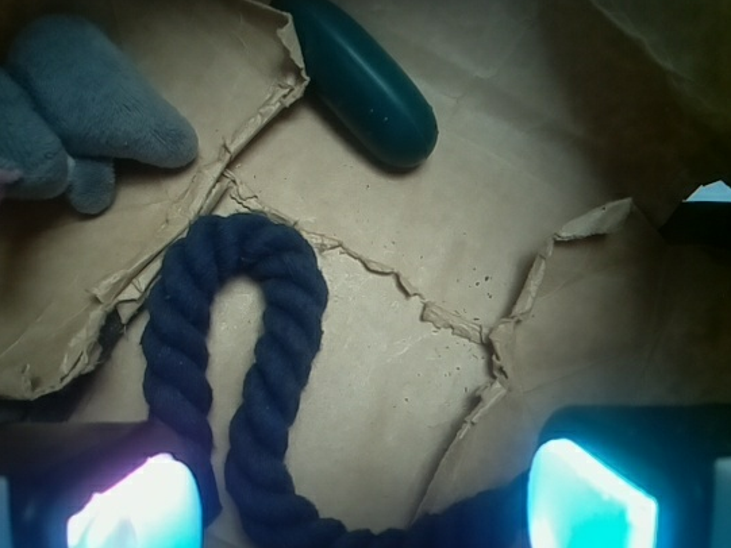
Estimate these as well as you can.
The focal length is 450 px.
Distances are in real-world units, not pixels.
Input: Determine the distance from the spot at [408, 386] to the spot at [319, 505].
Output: about 4 centimeters
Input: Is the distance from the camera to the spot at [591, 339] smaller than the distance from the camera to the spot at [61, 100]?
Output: nope
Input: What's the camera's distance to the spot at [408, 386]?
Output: about 14 centimeters
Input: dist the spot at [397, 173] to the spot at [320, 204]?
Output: about 3 centimeters
